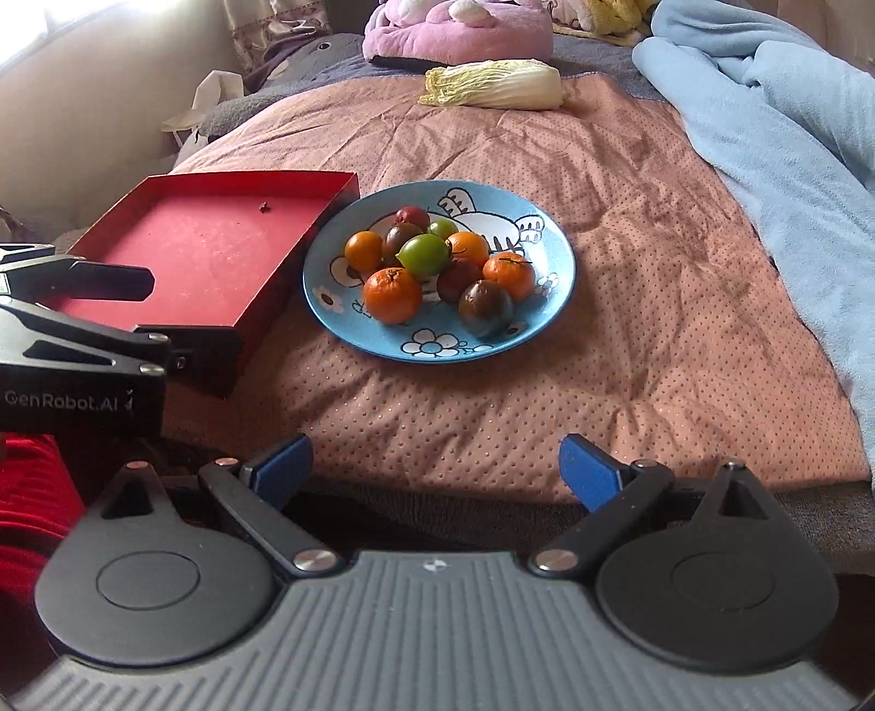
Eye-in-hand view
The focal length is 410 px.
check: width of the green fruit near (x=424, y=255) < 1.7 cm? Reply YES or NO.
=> NO
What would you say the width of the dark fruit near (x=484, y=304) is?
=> 3.5 cm
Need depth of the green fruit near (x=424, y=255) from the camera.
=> 27.1 cm
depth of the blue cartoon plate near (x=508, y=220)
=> 34.2 cm
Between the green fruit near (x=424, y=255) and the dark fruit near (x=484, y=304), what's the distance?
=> 5.4 cm
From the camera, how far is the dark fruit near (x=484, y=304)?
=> 25.6 cm
